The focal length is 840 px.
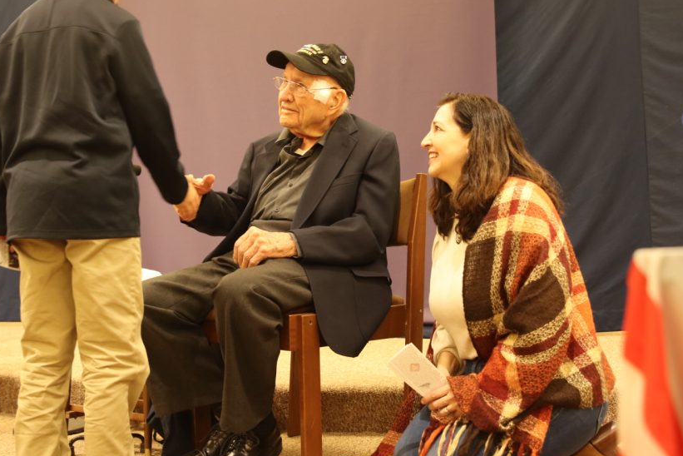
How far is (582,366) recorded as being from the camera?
1.95 metres

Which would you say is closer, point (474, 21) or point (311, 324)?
point (311, 324)

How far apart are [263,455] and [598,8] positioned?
2653mm

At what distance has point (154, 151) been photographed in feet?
6.29

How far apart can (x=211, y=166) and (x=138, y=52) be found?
219cm

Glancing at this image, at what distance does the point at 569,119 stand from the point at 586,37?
0.38 m

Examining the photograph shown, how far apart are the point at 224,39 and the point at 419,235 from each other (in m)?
2.05

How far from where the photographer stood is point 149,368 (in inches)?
84.4

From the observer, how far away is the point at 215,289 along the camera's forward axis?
2.27 m

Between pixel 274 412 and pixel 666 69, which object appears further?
pixel 666 69

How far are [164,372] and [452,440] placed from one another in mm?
864

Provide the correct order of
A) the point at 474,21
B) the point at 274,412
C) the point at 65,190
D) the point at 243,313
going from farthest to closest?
the point at 474,21 → the point at 274,412 → the point at 243,313 → the point at 65,190

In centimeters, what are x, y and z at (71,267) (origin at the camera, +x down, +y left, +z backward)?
(9, 61, -192)

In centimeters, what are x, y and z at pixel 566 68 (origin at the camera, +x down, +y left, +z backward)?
(-75, -105, -389)

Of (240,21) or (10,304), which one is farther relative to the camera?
(10,304)

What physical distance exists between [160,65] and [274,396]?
1.98 m

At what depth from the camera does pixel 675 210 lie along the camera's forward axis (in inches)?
148

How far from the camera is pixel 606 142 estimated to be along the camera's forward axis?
3.85 meters

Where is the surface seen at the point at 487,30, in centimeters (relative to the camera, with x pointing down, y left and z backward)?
(-86, -63, -361)

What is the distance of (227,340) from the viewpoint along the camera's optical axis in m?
2.17

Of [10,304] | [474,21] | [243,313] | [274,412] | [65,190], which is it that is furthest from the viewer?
[10,304]

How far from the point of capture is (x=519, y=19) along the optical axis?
398cm

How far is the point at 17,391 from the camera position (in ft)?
10.9
